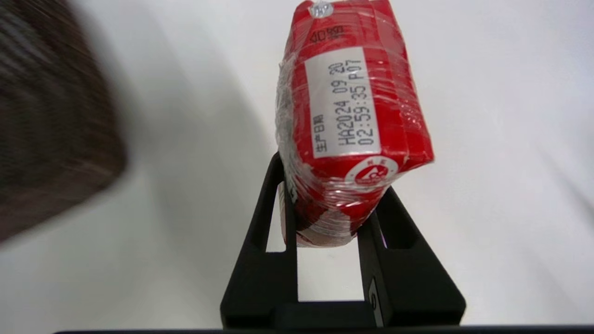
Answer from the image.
Can the camera see the white table right now? (Y/N) Y
What's the distance to the dark brown wicker basket from the camera position? No need to be exact. Reply in plain English. About 271 millimeters from the camera.
Please tell me the depth of point x=446, y=235 as seen from the camera. No need to be exact. Reply in plain English. About 269 millimeters.
